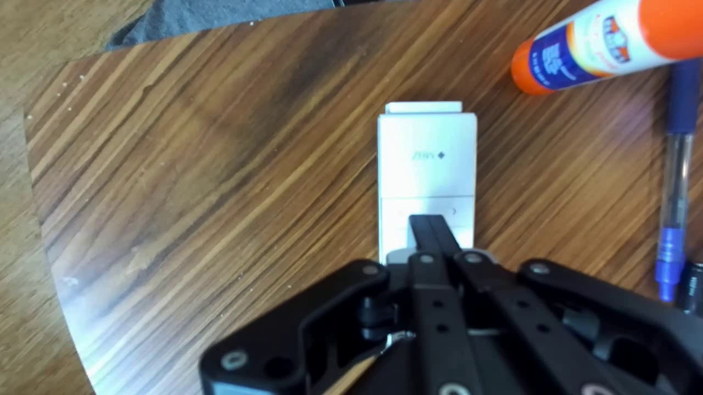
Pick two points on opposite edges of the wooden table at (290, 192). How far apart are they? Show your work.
Actual size ≈ 30.2 cm
Edge pixels: (44, 247), (660, 112)
Apparent size = √((660 - 44)² + (247 - 112)²) = 631 px
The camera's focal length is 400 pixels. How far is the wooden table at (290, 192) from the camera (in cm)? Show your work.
Distance = focal length · actual size / apparent size = 400 · 30.2 / 631 = 19.1 cm
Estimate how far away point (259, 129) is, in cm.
18.7
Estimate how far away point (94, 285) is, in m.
0.191
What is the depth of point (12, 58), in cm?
106.7
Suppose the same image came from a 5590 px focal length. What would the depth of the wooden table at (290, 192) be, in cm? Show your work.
Distance = focal length · actual size / apparent size = 5590 · 30.2 / 631 = 267.5 cm
